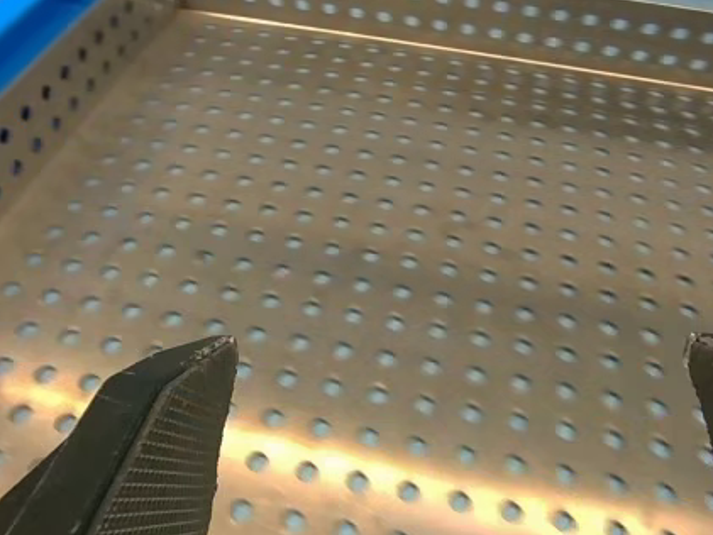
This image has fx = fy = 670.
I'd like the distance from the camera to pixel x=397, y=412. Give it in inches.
roughly 9.0 in
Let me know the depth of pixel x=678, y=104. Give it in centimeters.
roughly 36.7 cm
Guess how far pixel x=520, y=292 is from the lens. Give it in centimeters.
roughly 26.8 cm
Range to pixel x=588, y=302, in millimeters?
roughly 267 mm
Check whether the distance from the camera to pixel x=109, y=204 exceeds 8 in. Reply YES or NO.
YES
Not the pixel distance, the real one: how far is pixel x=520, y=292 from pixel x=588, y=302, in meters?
roughly 0.028 m
